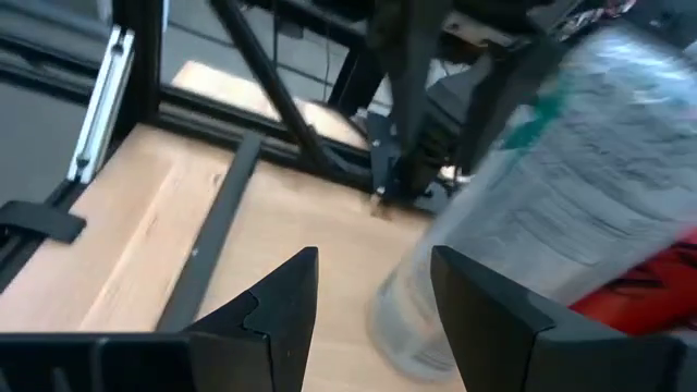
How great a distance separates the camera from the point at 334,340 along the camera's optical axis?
6.64 inches

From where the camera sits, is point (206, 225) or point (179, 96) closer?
point (206, 225)

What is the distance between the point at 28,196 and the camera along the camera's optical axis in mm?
305

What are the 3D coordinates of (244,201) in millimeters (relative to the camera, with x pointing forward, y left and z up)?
(204, 58, -2)

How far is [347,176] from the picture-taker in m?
0.469

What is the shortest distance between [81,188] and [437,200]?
414mm

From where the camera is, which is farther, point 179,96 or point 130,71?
point 179,96

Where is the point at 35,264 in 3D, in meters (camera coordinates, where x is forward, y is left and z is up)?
(0.273, 0.243, -0.052)

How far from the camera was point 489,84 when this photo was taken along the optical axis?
0.198 meters

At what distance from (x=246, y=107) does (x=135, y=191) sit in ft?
0.663

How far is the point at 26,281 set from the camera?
10.36 inches

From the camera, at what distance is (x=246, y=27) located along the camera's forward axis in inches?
13.62

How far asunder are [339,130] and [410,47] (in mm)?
390

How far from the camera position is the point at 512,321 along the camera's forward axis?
0.207 ft

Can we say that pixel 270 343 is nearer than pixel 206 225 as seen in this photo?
Yes

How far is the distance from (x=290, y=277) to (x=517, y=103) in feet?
0.542

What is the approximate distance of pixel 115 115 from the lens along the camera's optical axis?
1.165 feet
